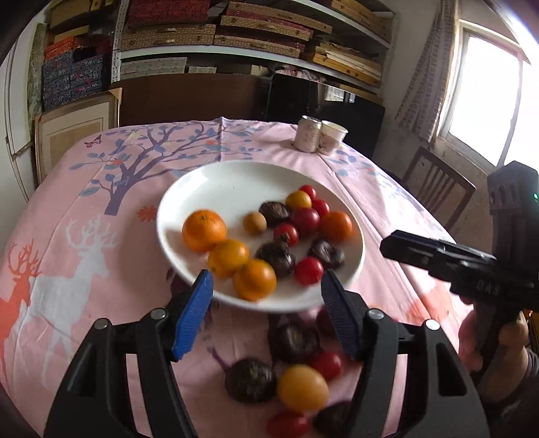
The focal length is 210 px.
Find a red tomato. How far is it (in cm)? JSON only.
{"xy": [309, 271], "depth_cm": 19.7}
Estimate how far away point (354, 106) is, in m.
1.201
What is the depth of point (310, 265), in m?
0.199
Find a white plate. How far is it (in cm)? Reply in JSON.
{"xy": [232, 189], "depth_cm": 31.5}
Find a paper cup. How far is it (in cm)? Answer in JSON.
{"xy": [334, 132], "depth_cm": 49.1}
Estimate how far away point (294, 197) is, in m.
0.274
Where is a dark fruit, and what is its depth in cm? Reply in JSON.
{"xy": [249, 380], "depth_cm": 11.8}
